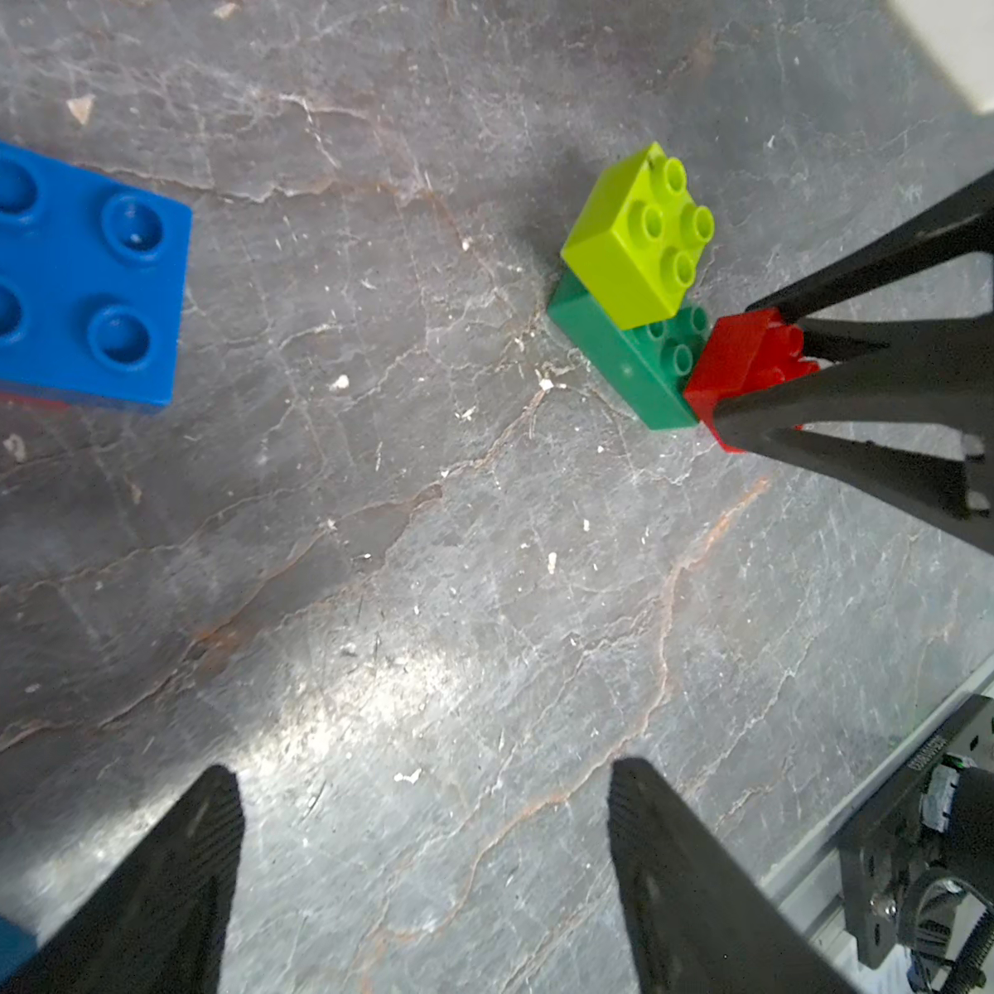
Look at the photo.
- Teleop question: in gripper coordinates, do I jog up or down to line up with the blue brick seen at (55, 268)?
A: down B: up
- B
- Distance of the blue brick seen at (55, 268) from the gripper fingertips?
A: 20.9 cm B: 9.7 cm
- B
